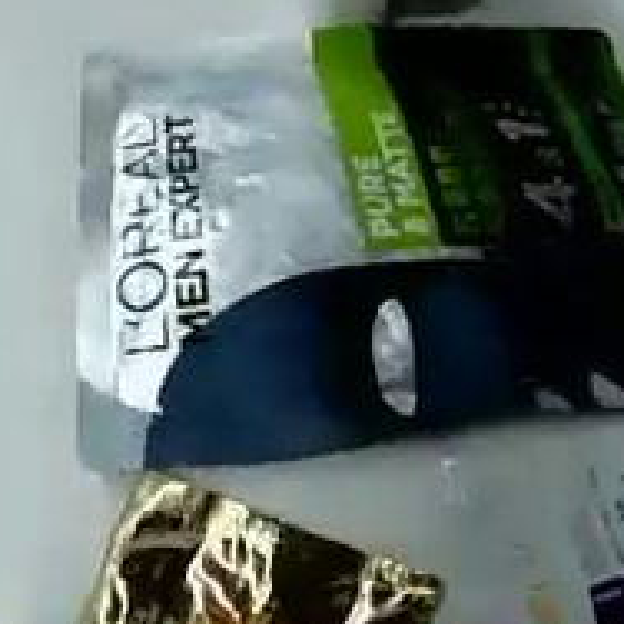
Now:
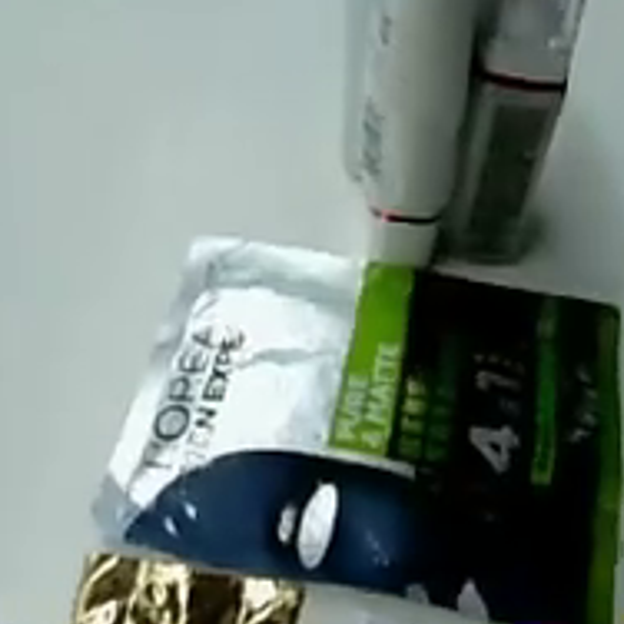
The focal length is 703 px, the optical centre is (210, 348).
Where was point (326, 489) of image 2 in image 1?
[388, 305]
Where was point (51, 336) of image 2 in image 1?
out of view
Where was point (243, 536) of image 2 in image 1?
[298, 401]
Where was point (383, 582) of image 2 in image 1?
[497, 399]
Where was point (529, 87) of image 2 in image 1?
out of view
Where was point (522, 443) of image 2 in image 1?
[579, 190]
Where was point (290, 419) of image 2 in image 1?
[303, 232]
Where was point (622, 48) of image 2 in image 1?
out of view
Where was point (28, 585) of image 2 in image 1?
[27, 580]
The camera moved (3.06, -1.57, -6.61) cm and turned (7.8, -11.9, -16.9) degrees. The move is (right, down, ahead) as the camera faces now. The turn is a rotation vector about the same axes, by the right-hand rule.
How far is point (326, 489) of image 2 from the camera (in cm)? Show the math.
Same point in image 1: (388, 305)
Lens distortion: small
Without the rotation = (388, 305) rotated by (-7.8, 11.9, 16.9) degrees = (545, 481)
Disparity in x = 545 − 326 = 219 px
Pixels from centre = 545 − 210 = 335 px
Depth = (focal length × move right − pixels from centre × move ahead) / disparity = (703 × 3.06 − 335 × (-6.61)) / 219 = (2151.18 − (-2214.35)) / 219 = 4365.53 / 219 = 19.9 cm
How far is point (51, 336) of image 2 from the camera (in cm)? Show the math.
Same point in image 1: out of view, so can't triangulate
Depth by eye ≈ 24.7 cm
